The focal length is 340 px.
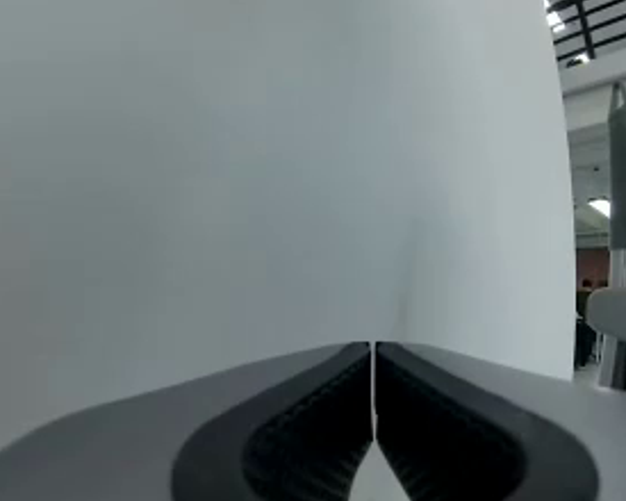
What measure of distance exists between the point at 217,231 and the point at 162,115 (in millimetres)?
87

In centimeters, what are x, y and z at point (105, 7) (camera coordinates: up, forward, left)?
(15.0, 17.8, 14.5)

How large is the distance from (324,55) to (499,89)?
31.9 cm

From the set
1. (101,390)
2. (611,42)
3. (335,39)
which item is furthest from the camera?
(611,42)

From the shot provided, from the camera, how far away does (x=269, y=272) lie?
265 millimetres

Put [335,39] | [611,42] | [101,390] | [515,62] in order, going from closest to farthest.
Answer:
[101,390]
[335,39]
[515,62]
[611,42]

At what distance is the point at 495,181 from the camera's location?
41.8 cm

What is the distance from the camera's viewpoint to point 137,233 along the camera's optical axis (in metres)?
0.21

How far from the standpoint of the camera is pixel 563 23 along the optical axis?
2.06 metres

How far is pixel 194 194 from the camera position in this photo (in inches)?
9.08

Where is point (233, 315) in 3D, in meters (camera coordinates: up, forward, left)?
(-0.047, 0.251, 0.057)

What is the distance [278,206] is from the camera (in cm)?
26.6

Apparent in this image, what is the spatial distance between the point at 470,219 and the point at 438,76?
18.2cm

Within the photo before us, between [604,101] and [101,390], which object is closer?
[101,390]

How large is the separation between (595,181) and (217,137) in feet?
15.63

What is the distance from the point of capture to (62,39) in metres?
0.17

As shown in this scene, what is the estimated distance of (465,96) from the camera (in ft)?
1.25

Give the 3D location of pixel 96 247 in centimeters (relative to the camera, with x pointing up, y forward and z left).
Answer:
(-0.2, 19.9, 13.1)

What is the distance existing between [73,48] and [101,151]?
6.8 centimetres

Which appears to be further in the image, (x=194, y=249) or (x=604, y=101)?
(x=604, y=101)

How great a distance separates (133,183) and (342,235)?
6.64 inches

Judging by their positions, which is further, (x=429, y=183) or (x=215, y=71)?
(x=429, y=183)

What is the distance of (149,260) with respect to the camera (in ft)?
0.71
